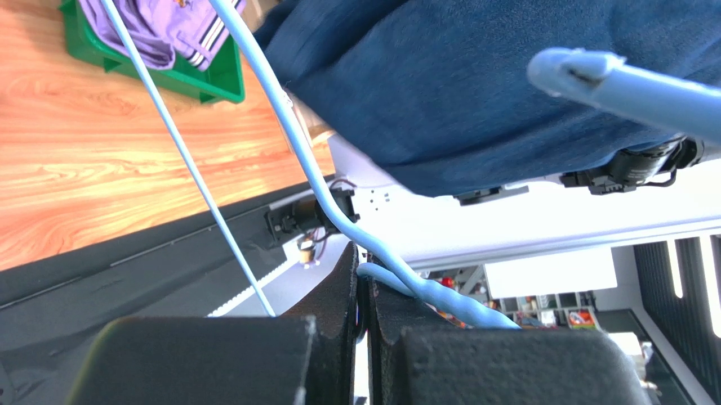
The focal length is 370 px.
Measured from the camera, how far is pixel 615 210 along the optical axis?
836 millimetres

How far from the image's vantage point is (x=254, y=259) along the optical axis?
2.101 ft

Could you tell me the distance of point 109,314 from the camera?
1.341 feet

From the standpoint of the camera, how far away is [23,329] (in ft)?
1.11

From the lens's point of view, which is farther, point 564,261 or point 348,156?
point 564,261

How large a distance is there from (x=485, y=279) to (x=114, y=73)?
409.3 centimetres

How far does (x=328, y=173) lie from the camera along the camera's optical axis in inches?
38.20

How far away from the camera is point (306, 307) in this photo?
0.277 feet

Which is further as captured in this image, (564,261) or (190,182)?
(564,261)

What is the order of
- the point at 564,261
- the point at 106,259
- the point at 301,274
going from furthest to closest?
1. the point at 564,261
2. the point at 301,274
3. the point at 106,259

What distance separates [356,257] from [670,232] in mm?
951

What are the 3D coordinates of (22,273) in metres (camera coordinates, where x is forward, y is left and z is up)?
(0.349, 0.331, -0.065)

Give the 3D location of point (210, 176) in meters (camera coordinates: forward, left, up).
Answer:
(0.588, 0.250, 0.047)

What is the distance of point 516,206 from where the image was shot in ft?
2.99

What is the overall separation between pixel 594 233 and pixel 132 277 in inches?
36.57

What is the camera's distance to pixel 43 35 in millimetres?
404

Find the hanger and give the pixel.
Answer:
(296,143)

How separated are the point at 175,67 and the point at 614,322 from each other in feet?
19.48
